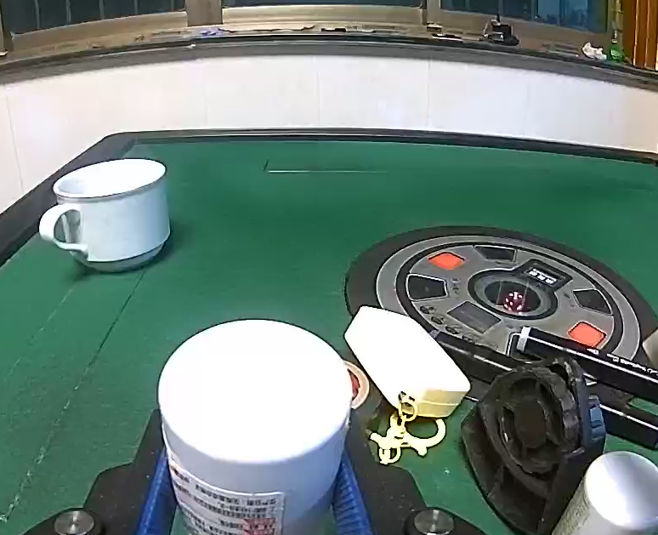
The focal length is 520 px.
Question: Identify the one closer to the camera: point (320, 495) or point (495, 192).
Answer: point (320, 495)

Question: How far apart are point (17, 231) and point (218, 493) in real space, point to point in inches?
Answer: about 16.5 in

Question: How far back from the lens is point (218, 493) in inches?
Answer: about 3.2 in

